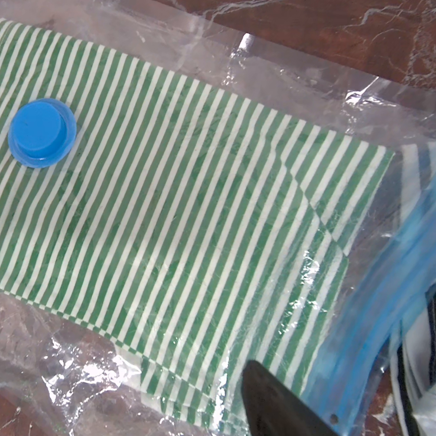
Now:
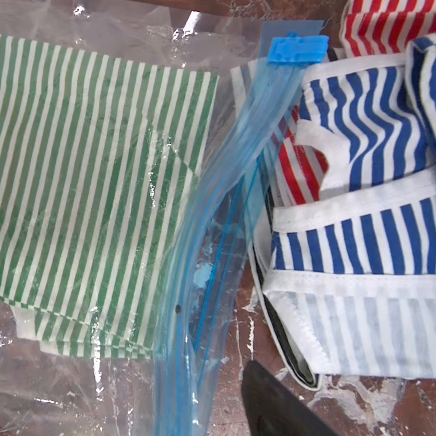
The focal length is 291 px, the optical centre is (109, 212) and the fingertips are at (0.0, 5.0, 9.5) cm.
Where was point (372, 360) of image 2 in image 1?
out of view
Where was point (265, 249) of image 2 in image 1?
[420, 361]
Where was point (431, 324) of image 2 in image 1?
out of view
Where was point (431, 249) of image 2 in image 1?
out of view
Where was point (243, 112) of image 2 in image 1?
[413, 199]
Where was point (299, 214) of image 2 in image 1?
out of view
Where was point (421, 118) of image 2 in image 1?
out of view
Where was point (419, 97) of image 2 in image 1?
out of view
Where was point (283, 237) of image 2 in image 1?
out of view
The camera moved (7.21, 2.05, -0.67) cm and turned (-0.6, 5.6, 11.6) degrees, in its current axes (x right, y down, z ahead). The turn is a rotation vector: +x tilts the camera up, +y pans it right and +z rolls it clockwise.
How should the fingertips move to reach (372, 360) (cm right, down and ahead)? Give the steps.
Same point in image 1: out of view, so can't triangulate
Depth ~ 15.5 cm
Right of the camera ~ 14.1 cm
Down from the camera ~ 7.4 cm
From the fingertips = (right, down, depth) - fingertips = (14.1, 7.4, 15.5) - (0.0, 5.0, 9.5) = (14.1, 2.4, 6.0) cm
Is that point where the fingertips would close? no
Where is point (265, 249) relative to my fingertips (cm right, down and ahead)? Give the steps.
Same point in image 1: (420, 361)
Lens distortion: small
Corrected for the turn = (420, 361) rotated by (0.6, -5.6, -11.6) degrees = (384, 287)
Parallax in x = 384 - 265 = 119 px
Pixels from centre = 384 - 109 = 275 px
Depth = (focal length * move right - pixels from centre * move ahead) / parallax = (291 * 7.21 - 275 * (-0.67)) / 119 = (2098.11 - (-184.25)) / 119 = 2282.36 / 119 = 19.2 cm
Right of the camera = (x - centre x) * depth / focal length = (265 - 109) * 19.2 / 291 = 10.3 cm
Down from the camera = (y - centre y) * depth / focal length = (249 - 212) * 19.2 / 291 = 2.4 cm
From the fingertips = (right, down, depth) - fingertips = (10.3, 2.4, 19.2) - (0.0, 5.0, 9.5) = (10.3, -2.6, 9.7) cm
Is that point where the fingertips would close? no
